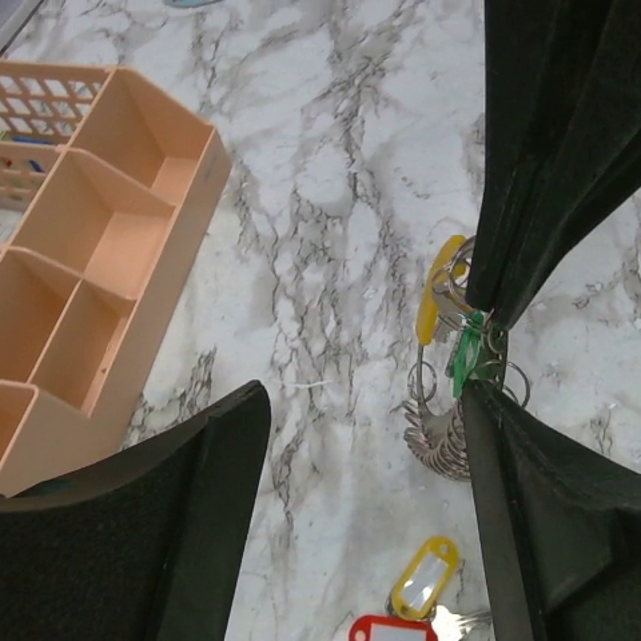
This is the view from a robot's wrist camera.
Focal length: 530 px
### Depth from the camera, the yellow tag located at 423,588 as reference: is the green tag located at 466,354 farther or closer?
Closer.

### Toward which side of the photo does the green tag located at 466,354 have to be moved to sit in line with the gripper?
Left.

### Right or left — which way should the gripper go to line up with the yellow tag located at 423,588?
Right.

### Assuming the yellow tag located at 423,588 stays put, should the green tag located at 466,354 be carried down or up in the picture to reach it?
Down.

